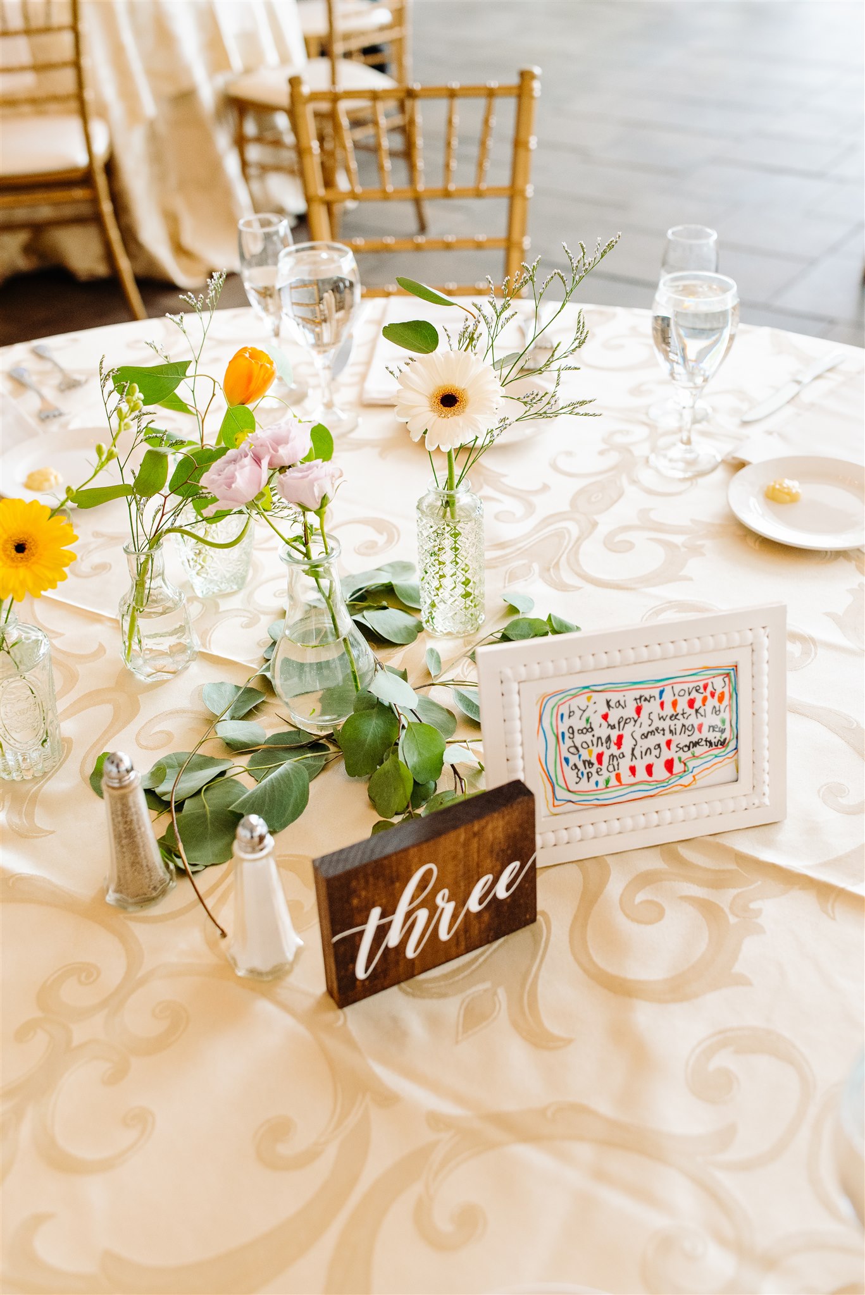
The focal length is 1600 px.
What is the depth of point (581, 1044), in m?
0.962
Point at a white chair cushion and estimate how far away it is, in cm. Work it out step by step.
Location: (311, 74)
Edge pixels: (227, 88), (389, 76)
Size in the image = sqrt((389 - 227)^2 + (88 - 76)^2) = 162 px
True size: about 36.0 cm
Depth = focal length * true size / size in the image = 1600 * 36.0 / 162 = 355.6 cm
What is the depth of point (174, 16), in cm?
326.3
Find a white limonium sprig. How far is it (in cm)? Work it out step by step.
Location: (483, 364)
Edge pixels: (412, 439), (617, 234)
Size in the image = sqrt((617 - 412)^2 + (439 - 234)^2) = 290 px
True size: about 20.4 cm
Depth = focal length * true size / size in the image = 1600 * 20.4 / 290 = 112.6 cm
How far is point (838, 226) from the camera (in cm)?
396.3
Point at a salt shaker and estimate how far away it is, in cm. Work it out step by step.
Location: (259, 907)
Edge pixels: (250, 814), (266, 979)
Size in the image = sqrt((266 - 250)^2 + (979 - 814)^2) = 166 px
True size: about 10.3 cm
Depth = focal length * true size / size in the image = 1600 * 10.3 / 166 = 99.3 cm
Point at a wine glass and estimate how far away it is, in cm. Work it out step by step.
Location: (693, 355)
Edge pixels: (683, 479), (698, 272)
Size in the image = sqrt((698 - 683)^2 + (479 - 272)^2) = 208 px
True size: about 17.9 cm
Depth = focal length * true size / size in the image = 1600 * 17.9 / 208 = 137.7 cm
